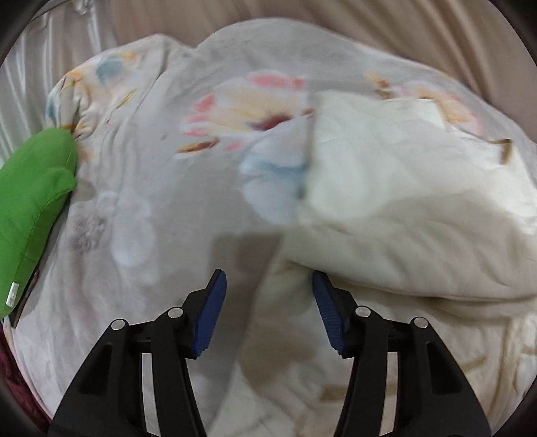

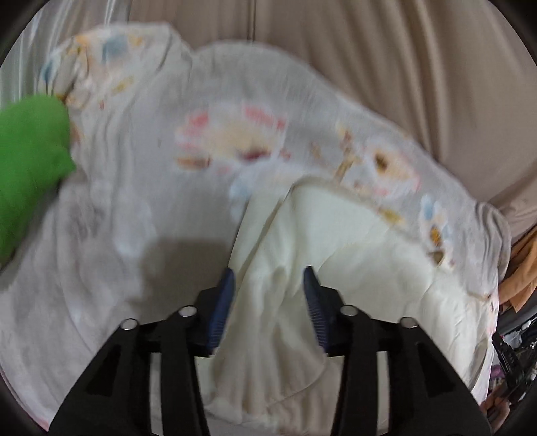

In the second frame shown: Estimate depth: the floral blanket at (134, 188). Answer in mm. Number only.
220
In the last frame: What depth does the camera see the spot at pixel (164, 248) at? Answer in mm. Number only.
198
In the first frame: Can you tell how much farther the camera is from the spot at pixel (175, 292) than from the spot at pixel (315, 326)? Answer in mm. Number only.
26
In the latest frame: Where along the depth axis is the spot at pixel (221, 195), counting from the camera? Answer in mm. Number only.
254
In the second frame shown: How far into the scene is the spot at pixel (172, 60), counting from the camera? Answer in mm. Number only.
347
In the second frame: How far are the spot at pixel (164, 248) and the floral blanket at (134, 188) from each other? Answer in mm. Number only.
94
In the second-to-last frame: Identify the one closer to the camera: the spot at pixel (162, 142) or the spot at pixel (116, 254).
spot at pixel (116, 254)
